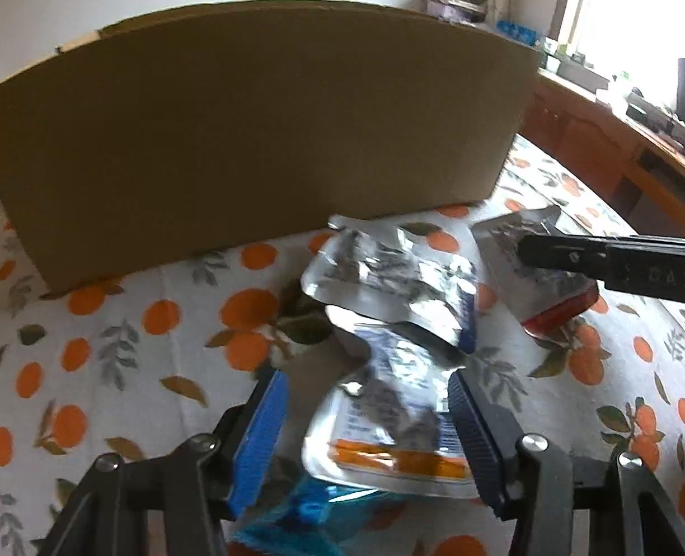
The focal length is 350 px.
Q: Which is nearer to us in this shot, the spot at <586, 386> or the spot at <427, 411>? Format: JSON
A: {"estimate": "spot at <427, 411>"}
Q: How far is the spot at <568, 156> from me, looking through this camera (inches)? Format: JSON
A: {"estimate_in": 43.6}
Q: Kindly provide the distance between the spot at <568, 156> and the spot at <586, 386>. Give it in inches. Format: JSON
A: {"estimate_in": 53.6}
Q: i need the depth for the spot at <150, 373>
Give it in inches. Format: JSON
A: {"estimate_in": 5.1}
